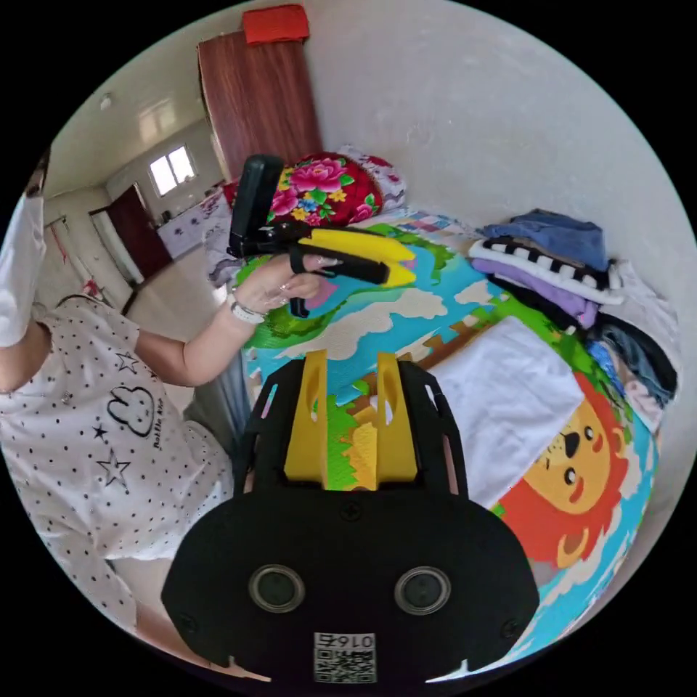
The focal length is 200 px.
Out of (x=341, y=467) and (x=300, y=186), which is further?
(x=300, y=186)

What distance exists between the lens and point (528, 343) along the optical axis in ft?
0.921

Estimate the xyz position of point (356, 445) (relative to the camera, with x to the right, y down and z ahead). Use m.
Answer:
(0.006, 0.111, 0.235)

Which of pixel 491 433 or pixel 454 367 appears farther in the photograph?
pixel 454 367

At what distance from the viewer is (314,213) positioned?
0.612 meters

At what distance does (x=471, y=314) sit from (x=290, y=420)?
388mm

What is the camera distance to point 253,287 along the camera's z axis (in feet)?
0.700

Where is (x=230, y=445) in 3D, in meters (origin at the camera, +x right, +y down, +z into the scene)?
(-0.289, 0.217, 0.411)

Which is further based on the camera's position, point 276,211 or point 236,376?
point 276,211

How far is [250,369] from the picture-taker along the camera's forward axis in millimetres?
349

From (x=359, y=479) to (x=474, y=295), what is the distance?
41.0 cm

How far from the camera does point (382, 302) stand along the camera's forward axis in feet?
1.285

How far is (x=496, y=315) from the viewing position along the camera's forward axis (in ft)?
1.125

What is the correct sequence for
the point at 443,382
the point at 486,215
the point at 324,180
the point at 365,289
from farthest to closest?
the point at 324,180
the point at 486,215
the point at 365,289
the point at 443,382

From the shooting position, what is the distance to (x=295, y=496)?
0.156ft

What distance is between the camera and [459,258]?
0.481 m

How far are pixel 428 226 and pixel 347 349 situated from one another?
0.651 m

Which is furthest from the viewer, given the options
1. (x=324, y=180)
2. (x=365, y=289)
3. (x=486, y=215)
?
(x=324, y=180)

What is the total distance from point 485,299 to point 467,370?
0.207 meters

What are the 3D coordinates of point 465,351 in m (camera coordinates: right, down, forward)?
(0.182, -0.005, 0.295)

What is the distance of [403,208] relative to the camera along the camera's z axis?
776 mm

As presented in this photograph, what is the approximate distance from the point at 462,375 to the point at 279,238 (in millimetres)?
292

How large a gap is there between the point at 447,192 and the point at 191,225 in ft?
13.777
